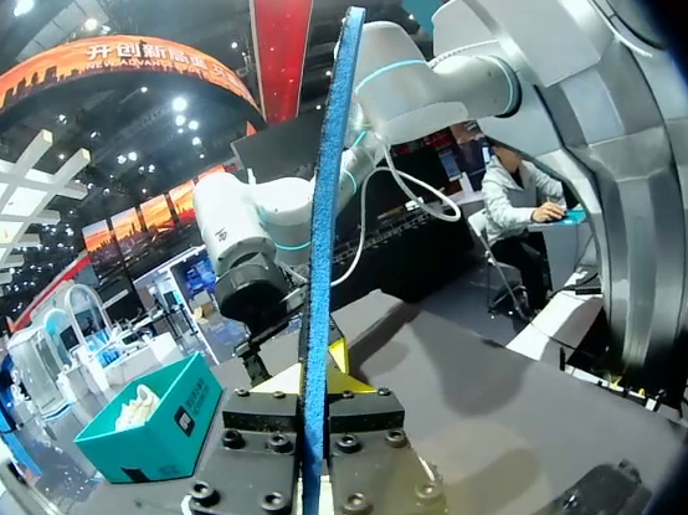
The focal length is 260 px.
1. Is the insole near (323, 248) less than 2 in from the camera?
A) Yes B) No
B
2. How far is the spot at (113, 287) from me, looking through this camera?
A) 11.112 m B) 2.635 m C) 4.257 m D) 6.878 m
C
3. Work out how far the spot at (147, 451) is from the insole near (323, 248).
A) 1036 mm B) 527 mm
B
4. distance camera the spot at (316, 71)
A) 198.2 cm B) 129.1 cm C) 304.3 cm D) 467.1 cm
D
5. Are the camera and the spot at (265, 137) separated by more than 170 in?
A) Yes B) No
B
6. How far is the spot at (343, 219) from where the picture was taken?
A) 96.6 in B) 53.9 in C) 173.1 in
A
